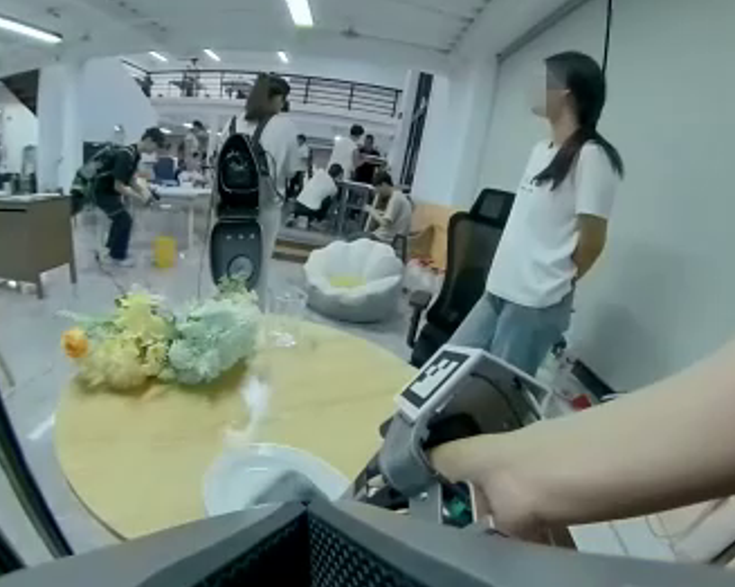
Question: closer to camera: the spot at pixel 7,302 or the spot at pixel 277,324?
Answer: the spot at pixel 277,324

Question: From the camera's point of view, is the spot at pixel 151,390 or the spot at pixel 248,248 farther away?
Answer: the spot at pixel 248,248

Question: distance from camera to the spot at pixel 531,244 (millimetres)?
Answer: 987 mm

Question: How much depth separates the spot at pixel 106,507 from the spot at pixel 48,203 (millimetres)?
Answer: 1570 mm

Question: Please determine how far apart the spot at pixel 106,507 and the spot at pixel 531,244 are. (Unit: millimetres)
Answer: 1107 mm

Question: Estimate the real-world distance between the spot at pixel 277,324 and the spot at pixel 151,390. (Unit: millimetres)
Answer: 275 mm

